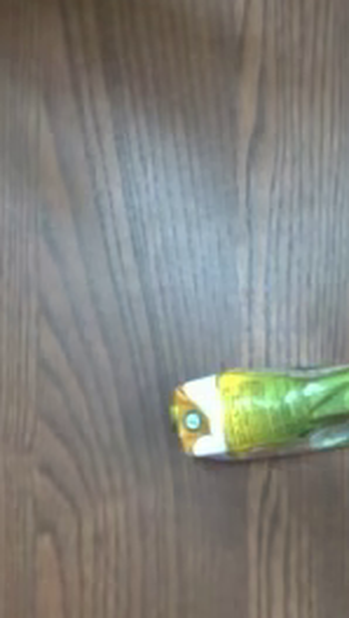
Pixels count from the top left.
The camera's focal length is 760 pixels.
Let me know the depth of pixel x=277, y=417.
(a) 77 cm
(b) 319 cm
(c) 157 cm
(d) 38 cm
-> d
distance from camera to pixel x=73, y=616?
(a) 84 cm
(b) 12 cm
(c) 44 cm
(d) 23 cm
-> c
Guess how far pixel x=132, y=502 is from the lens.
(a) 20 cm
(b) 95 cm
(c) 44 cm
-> c
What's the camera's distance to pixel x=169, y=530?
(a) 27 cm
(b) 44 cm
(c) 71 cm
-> b
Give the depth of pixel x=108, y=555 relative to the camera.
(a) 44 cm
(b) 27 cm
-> a
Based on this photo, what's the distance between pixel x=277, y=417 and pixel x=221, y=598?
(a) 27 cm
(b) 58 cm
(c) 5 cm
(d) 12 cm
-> d
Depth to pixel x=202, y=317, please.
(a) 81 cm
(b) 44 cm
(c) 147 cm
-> b
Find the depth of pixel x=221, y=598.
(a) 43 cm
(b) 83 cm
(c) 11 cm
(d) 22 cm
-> a
